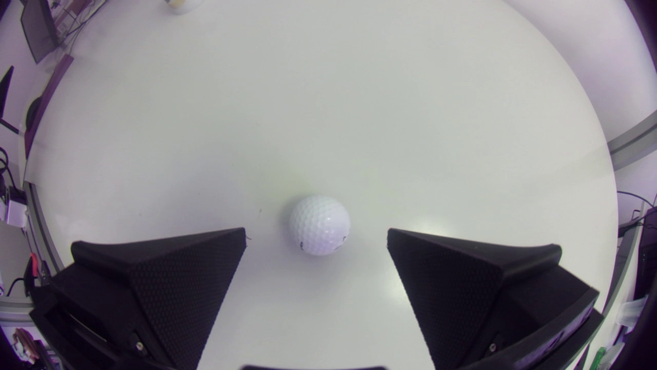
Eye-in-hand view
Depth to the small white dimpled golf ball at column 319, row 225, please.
15.0cm
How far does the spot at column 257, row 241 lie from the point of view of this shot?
18.7cm
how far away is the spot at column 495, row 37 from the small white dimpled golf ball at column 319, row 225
39.3cm
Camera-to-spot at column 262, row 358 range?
15.7cm
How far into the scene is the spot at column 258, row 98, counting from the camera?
22.3cm
